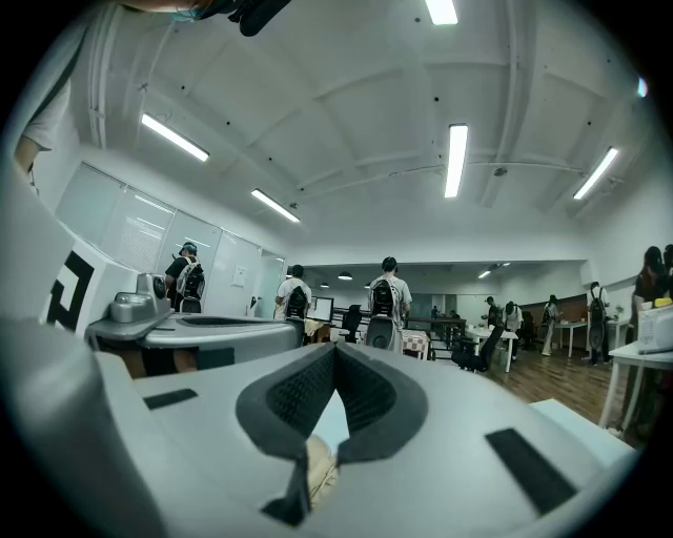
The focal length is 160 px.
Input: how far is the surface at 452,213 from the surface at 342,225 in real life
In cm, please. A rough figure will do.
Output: ~264 cm
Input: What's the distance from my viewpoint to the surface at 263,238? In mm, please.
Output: 3937 mm.
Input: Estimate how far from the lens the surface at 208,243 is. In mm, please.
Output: Roughly 2699 mm.
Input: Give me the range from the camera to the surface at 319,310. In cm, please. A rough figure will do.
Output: It's roughly 282 cm from the lens.
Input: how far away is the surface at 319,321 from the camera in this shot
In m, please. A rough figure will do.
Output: Maybe 2.86 m.
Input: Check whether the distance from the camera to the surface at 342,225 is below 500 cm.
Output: Yep.
